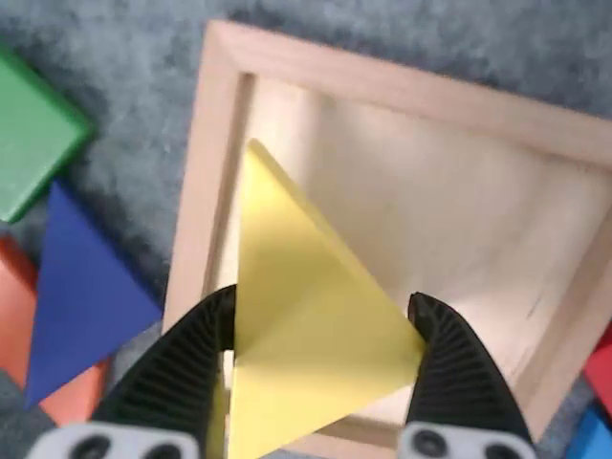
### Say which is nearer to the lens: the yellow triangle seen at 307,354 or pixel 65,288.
yellow triangle seen at 307,354

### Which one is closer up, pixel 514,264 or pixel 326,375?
pixel 326,375

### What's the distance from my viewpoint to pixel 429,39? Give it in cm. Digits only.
10.5

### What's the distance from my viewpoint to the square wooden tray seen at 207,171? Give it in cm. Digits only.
10.8

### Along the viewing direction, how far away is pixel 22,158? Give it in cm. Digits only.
10.6

